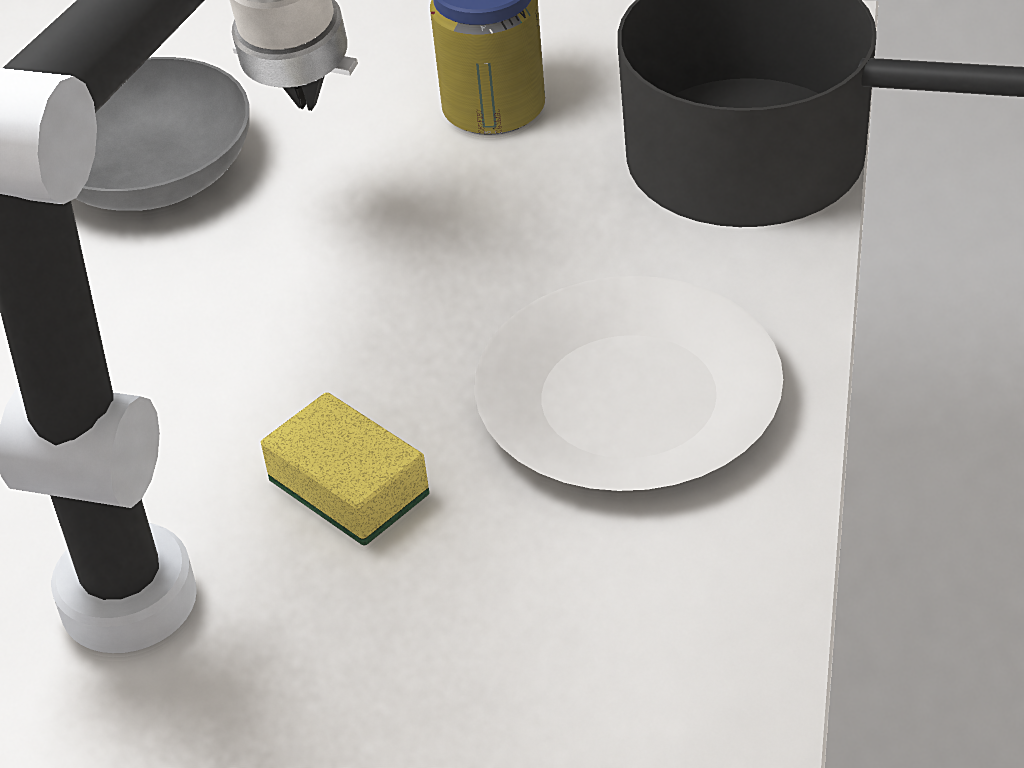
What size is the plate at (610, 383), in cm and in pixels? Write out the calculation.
Real span: about 21.8 cm
Opposite edges: (475, 383), (782, 383)
Apparent span = 782 - 475 = 307 px
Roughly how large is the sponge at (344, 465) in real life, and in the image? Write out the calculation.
Real span: about 10.7 cm
Opposite edges: (283, 423), (408, 510)
Apparent span = sqrt((408 - 283)^2 + (510 - 423)^2) = 152 px
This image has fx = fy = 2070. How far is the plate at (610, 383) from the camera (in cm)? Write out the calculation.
Distance from the camera = focal length * real span / apparent span = 2070 * 21.8 / 307 = 147.0 cm
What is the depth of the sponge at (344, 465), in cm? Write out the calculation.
Distance from the camera = focal length * real span / apparent span = 2070 * 10.7 / 152 = 145.7 cm
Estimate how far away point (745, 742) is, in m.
1.26
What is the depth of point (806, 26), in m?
1.69
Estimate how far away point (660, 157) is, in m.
1.60
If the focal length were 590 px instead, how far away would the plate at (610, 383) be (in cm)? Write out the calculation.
Distance from the camera = focal length * real span / apparent span = 590 * 21.8 / 307 = 41.9 cm
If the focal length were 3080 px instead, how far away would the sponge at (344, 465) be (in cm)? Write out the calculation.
Distance from the camera = focal length * real span / apparent span = 3080 * 10.7 / 152 = 216.8 cm
